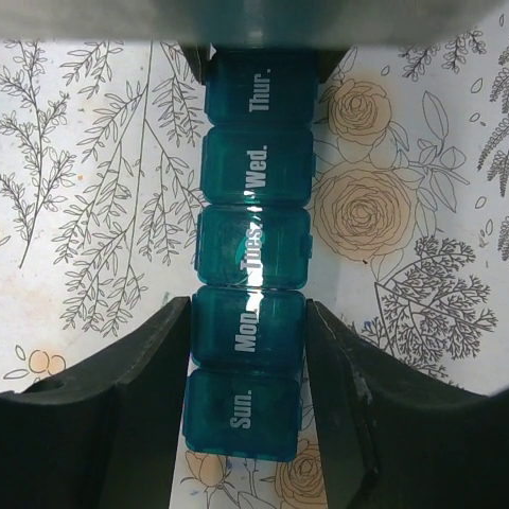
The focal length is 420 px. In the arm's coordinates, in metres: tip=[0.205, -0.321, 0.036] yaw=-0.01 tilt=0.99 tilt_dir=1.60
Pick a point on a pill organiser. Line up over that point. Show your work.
Pill organiser: at (250, 260)
Going straight down, the gripper lands at: (248, 308)
Error right in the image ≈ 0.001 m
Error up in the image ≈ 0.017 m
Image right, in the arm's axes = (cos(yaw), sin(yaw)) = (cos(-0.01), sin(-0.01)) = (1.000, -0.010)
Image up, in the arm's axes = (-sin(yaw), cos(yaw)) = (0.010, 1.000)
Move = error right × image right + error up × image up = 0.001 × (1.000, -0.010) + 0.017 × (0.010, 1.000) = (0.001, 0.017) m
Target = tip + move = (0.205, -0.321) + (0.001, 0.017) = (0.206, -0.304) m
Length of the move = √(0.001² + 0.017²) = 0.017 m
Lined up to begin with (within 0.02 m)? 0.017 < 0.02, so yes
